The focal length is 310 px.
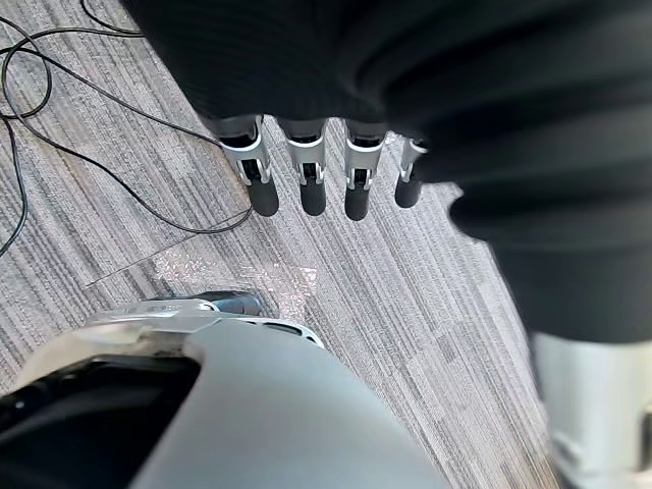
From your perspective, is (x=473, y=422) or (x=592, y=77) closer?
(x=592, y=77)

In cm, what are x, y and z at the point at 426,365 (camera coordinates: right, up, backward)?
(20.3, -24.5, -68.1)

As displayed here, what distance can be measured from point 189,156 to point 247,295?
274 mm

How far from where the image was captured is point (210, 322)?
13.7cm

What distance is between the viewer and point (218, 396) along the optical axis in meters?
0.09

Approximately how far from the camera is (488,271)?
728 millimetres

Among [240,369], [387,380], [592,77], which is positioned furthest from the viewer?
[387,380]

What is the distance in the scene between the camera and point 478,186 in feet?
0.20

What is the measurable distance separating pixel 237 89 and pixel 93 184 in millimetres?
595

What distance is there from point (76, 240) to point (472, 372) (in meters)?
0.83

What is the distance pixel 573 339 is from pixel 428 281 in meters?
0.64

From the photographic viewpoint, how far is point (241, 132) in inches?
4.49

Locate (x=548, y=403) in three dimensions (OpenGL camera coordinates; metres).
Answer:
(0.053, -0.037, -0.076)

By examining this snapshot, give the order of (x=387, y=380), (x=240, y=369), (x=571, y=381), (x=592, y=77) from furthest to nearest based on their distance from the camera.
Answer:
(x=387, y=380) → (x=240, y=369) → (x=571, y=381) → (x=592, y=77)

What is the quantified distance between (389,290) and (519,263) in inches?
23.97

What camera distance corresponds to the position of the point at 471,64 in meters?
0.05

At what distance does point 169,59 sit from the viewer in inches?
2.78

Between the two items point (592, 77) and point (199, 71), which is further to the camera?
point (199, 71)

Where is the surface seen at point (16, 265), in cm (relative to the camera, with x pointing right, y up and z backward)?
(-51.1, -1.8, -49.3)

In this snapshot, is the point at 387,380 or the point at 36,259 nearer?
the point at 36,259

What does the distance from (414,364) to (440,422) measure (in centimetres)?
15.1

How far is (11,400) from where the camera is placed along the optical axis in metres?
0.10

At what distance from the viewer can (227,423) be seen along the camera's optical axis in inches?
3.15
